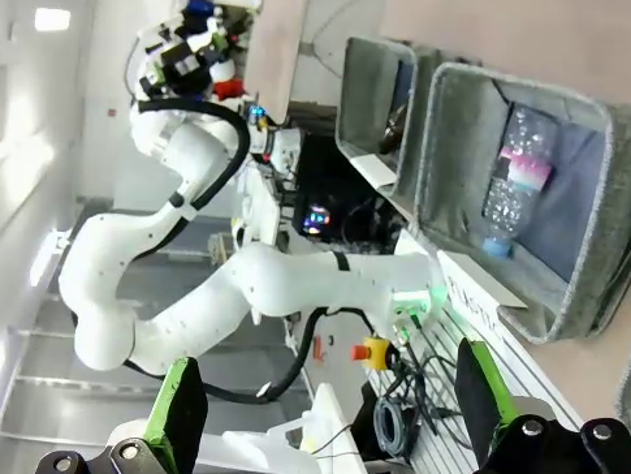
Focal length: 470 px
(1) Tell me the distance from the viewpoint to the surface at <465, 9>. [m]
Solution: Roughly 0.621 m.
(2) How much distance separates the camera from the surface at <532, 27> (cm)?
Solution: Approximately 48.0 cm.
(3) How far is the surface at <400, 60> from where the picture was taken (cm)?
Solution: Roughly 78.6 cm.
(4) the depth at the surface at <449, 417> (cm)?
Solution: That's 80.3 cm.
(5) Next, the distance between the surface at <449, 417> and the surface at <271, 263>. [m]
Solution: Just about 0.431 m.
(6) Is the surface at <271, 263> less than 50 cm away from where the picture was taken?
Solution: No.
